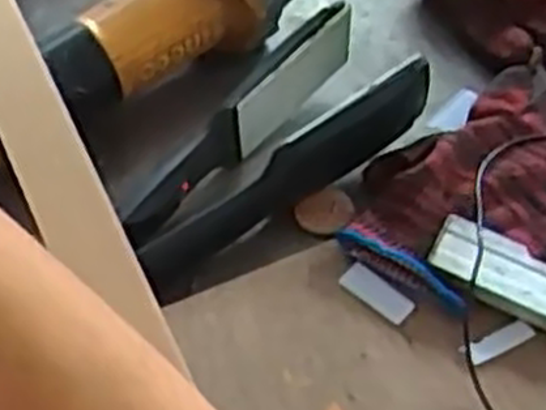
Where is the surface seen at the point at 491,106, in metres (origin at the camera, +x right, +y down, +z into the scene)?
(0.128, -0.058, 0.601)

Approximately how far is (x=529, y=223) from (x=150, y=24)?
0.810ft

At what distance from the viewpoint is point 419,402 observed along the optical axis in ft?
1.628

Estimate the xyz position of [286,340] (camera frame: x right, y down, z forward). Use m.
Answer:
(0.007, 0.069, 0.514)

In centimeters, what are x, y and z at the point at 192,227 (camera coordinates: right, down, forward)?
(-4.3, 1.2, 53.8)

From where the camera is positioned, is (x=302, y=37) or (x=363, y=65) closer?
(x=302, y=37)

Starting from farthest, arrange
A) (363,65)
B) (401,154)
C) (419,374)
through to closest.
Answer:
1. (363,65)
2. (401,154)
3. (419,374)

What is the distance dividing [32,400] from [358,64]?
0.465m

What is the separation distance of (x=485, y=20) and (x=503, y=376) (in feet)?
0.895

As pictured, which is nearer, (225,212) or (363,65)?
(225,212)

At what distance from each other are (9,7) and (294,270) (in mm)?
224

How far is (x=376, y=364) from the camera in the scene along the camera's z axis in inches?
19.90

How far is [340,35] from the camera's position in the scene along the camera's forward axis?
62.2 centimetres

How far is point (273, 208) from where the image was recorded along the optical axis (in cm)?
56.8

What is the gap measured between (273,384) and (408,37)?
11.69 inches

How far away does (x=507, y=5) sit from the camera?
67.4 cm

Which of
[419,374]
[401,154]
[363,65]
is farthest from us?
[363,65]

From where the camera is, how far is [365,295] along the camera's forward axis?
1.737 ft

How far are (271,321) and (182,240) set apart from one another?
65 mm

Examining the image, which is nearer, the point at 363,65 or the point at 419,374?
the point at 419,374

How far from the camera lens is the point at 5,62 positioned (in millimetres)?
554

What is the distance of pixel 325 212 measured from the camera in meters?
0.590

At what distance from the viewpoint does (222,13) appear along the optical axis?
61.8 cm
